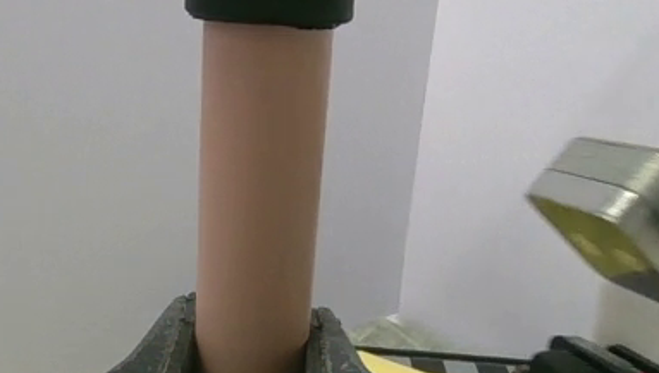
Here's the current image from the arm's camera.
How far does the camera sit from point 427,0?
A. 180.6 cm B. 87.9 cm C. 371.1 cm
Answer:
B
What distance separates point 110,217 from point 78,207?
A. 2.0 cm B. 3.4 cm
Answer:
B
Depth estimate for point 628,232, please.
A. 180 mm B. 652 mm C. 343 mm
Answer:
A
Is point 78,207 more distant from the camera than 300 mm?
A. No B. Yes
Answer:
B
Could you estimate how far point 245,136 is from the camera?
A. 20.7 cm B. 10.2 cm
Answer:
B
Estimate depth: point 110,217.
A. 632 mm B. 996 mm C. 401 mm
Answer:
A
